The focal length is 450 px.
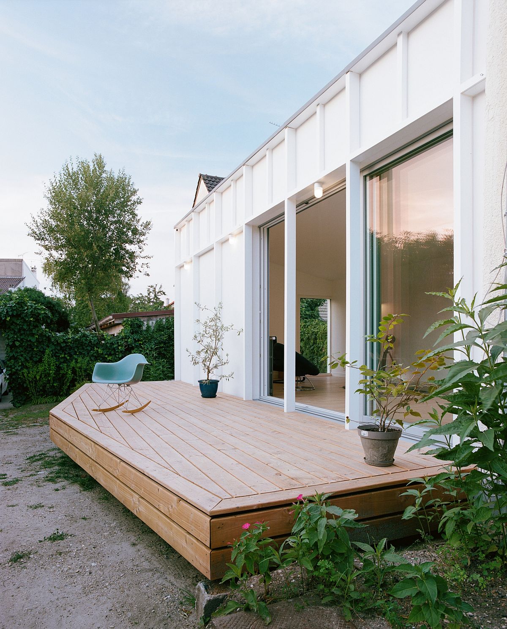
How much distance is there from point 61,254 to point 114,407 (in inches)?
412

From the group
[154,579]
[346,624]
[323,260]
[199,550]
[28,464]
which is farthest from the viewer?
[323,260]

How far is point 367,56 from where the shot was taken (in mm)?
3764

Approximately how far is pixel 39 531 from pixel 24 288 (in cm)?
986

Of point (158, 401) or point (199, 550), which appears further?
point (158, 401)

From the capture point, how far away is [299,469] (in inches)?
107

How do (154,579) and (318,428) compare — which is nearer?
(154,579)

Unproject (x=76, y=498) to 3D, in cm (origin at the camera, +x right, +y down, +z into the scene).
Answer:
(-155, 161, 392)

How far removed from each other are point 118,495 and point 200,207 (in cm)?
613

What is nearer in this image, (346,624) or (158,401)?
(346,624)

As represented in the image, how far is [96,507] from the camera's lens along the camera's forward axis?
3.69 metres

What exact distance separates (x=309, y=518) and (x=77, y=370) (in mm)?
9445

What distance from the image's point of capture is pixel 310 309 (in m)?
11.9

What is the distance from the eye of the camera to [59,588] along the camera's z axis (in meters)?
2.38

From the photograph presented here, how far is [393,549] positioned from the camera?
5.78 feet

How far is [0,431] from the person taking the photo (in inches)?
277

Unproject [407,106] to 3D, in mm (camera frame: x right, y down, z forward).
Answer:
(1178, -1590, 3424)

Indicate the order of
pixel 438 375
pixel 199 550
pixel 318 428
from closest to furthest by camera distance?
pixel 199 550
pixel 438 375
pixel 318 428

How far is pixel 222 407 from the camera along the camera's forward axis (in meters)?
5.69

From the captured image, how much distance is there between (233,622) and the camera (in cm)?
175

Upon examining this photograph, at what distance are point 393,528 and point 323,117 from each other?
12.5ft

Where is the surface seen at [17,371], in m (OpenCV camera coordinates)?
(-5.07, 1.23, 9.62)

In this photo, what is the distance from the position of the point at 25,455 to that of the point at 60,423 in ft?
3.48
